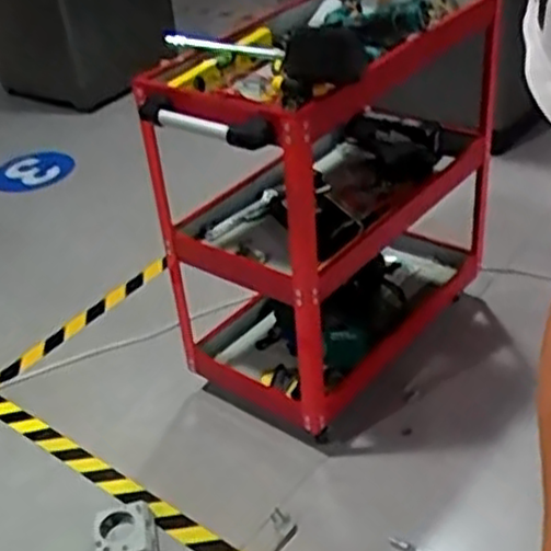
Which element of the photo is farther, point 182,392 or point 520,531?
point 182,392

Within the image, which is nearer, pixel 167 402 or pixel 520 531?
pixel 520 531

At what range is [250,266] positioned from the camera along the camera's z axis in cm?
173.7

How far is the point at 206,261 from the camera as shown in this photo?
5.247ft

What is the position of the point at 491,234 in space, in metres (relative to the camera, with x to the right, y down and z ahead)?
(0.506, -0.094, 1.921)

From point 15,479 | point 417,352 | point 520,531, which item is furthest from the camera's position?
point 417,352

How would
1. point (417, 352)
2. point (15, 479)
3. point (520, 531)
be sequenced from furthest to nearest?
point (417, 352), point (15, 479), point (520, 531)

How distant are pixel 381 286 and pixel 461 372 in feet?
0.83

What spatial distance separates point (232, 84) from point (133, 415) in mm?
728

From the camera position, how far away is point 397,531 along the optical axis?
139.8 centimetres

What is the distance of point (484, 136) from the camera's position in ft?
5.53

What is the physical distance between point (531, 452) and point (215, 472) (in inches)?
23.79

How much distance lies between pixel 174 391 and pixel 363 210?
0.55 metres

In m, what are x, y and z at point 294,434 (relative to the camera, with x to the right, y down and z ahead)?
(0.037, 0.319, 1.608)

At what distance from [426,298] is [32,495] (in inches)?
36.07

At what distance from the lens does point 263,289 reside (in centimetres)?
179.1

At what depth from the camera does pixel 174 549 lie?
140.5 cm

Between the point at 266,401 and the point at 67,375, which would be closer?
the point at 266,401

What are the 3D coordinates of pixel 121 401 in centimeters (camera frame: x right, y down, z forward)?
(-33.4, 27.3, 172.6)

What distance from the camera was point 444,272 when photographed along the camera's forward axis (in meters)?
1.89

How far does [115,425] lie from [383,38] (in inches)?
36.35

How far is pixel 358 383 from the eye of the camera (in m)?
1.60

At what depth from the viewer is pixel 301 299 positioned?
4.369ft
